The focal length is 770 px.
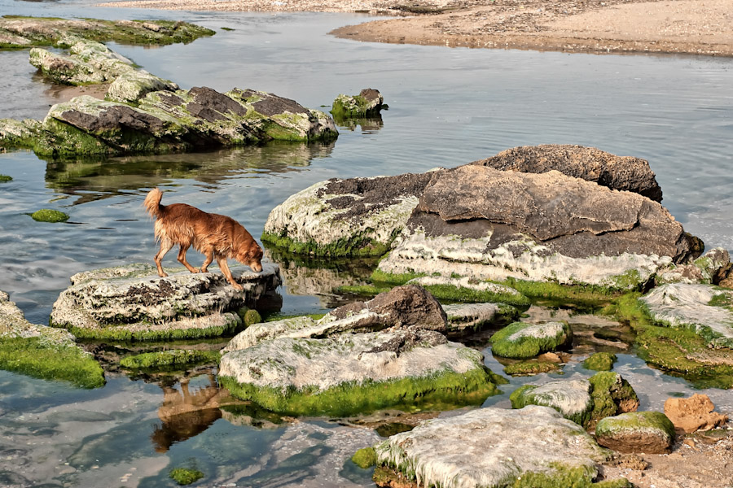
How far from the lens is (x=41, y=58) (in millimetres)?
40219

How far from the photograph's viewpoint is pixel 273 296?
1511 cm

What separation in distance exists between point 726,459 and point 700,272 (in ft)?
20.6

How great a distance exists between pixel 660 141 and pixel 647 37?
2281 cm

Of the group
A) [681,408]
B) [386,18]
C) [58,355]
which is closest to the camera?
[681,408]

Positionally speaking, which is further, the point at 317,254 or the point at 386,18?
the point at 386,18

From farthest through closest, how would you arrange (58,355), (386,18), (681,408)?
(386,18)
(58,355)
(681,408)

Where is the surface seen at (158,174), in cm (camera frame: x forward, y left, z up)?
(2452, 661, 221)

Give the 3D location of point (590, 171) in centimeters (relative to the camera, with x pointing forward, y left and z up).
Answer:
(1666, -482, 157)

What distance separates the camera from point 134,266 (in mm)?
14680

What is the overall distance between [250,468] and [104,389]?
309cm

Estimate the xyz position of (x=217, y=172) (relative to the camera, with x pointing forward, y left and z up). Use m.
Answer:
(24.75, 4.79, 2.28)

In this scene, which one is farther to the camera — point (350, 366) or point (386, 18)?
point (386, 18)

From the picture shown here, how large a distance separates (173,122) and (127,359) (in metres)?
17.5

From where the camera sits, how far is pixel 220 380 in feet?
36.7

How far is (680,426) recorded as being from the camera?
9680 millimetres

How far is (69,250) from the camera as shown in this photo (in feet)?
55.3

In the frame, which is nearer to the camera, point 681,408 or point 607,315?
point 681,408

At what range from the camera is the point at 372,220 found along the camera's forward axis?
17344 mm

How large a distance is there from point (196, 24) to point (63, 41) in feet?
60.0

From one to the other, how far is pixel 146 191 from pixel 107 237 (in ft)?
15.0

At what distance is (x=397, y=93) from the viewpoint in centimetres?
3791

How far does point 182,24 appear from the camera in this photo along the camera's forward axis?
63312 mm
